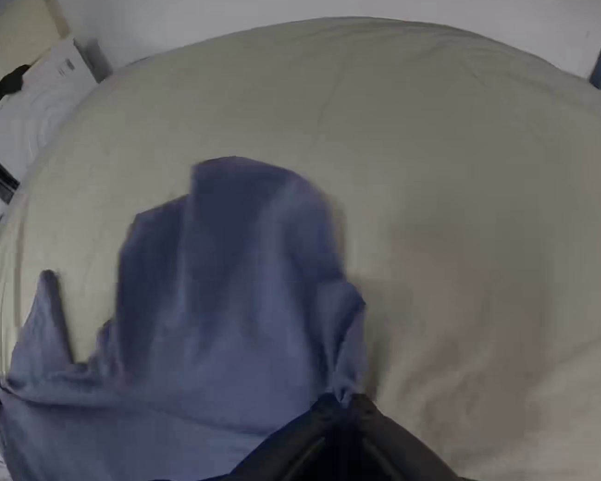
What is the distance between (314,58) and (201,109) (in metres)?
0.18

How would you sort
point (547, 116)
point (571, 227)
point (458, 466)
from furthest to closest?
point (547, 116), point (571, 227), point (458, 466)

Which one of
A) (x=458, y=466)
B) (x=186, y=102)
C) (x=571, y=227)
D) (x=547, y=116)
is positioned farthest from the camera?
(x=186, y=102)

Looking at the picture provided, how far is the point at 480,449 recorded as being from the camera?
0.09 meters

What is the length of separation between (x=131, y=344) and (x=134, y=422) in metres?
0.06

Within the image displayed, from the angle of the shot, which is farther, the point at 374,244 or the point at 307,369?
the point at 374,244

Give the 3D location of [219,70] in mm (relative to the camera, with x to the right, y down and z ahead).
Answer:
(-153, -302, 399)

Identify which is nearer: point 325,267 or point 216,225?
point 325,267

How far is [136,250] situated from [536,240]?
11.93 inches

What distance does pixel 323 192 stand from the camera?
0.19 m

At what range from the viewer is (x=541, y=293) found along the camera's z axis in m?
0.12

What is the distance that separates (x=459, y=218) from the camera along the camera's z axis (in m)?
0.16

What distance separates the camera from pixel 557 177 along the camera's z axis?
0.509 ft

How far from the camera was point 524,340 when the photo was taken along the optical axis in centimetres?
10.7

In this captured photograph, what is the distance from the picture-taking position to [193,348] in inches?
5.94

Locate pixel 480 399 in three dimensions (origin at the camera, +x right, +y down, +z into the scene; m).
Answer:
(0.095, 0.084, 0.100)

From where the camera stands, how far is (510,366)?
10.3cm

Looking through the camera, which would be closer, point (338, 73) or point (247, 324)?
point (247, 324)

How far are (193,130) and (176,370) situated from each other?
0.842 ft

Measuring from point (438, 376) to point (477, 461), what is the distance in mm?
58

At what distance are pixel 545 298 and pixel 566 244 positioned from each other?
55 mm

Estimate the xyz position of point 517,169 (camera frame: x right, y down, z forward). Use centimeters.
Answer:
(17.8, -7.0, 16.8)

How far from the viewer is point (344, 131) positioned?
223 mm
